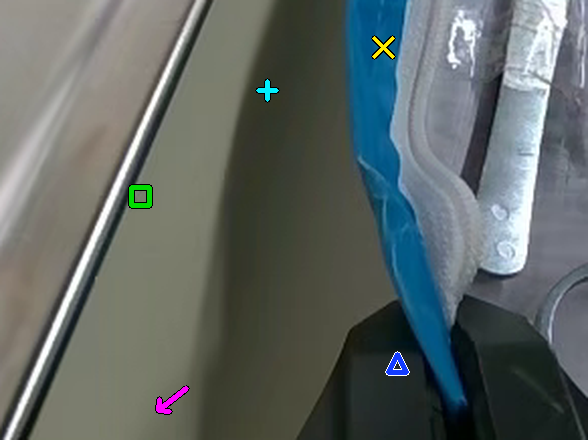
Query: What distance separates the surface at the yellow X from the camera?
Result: 11.0 cm
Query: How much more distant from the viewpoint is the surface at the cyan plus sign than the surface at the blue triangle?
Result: 6.0 cm
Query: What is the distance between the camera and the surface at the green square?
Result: 12.5 cm
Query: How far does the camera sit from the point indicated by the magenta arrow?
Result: 10.4 cm
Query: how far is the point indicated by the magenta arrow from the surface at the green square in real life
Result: 3.5 cm
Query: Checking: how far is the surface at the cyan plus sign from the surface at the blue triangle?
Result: 7.2 cm
